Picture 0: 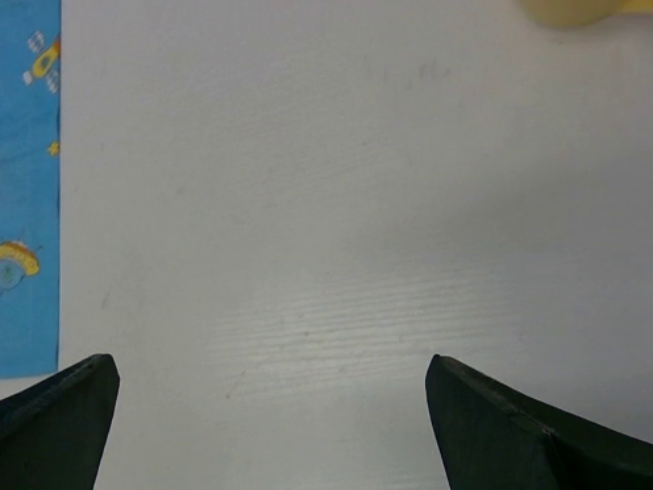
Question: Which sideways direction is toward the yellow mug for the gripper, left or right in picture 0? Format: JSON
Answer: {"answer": "right"}

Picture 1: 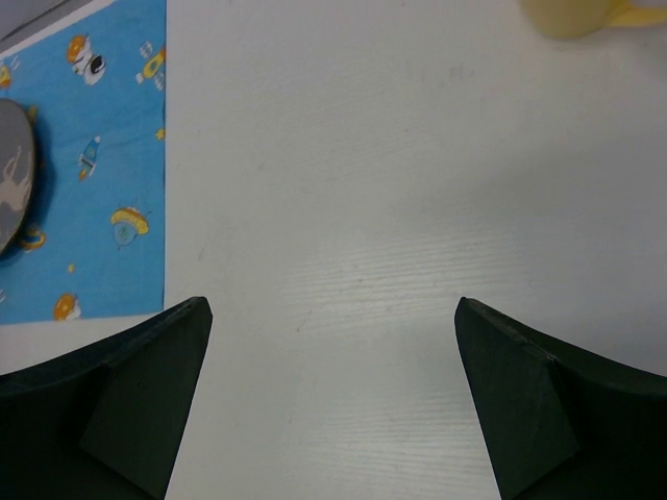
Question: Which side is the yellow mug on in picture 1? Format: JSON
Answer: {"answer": "right"}

